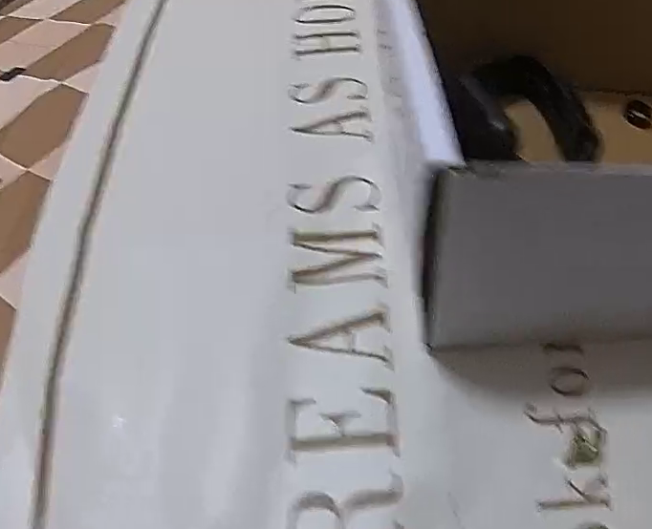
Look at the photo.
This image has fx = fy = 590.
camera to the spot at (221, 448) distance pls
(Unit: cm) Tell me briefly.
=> 14.5cm.
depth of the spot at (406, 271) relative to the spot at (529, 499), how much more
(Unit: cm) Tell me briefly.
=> The spot at (406, 271) is 4.3cm farther back.
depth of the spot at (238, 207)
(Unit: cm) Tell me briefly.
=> The camera is 19.5cm from the spot at (238, 207).
